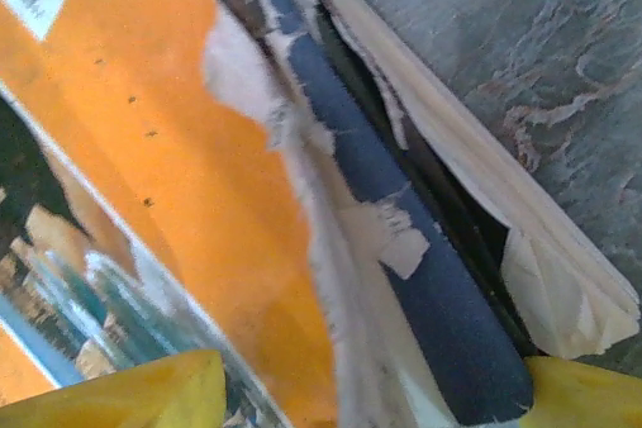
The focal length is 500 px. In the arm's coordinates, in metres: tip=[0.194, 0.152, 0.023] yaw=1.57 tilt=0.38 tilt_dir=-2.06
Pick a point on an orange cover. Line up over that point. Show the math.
Orange cover: pixel (128, 104)
Spot straight below the gripper: (374, 374)
Offset right in the image ≈ -0.050 m
Offset up in the image ≈ 0.049 m
Image right, in the arm's axes = (cos(yaw), sin(yaw)) = (cos(1.57), sin(1.57)) = (0.001, 1.000)
Image up, in the arm's axes = (-sin(yaw), cos(yaw)) = (-1.000, 0.001)
Move = offset right · image right + offset up · image up = -0.050 · (0.001, 1.000) + 0.049 · (-1.000, 0.001) = (-0.049, -0.050) m
Goal = tip + move = (0.194, 0.152) + (-0.049, -0.050) = (0.145, 0.102) m
Distance to move = √((-0.049)² + (-0.050)²) = 0.070 m
Lined up before moving (within 0.02 m)? 0.070 ≥ 0.02, so no
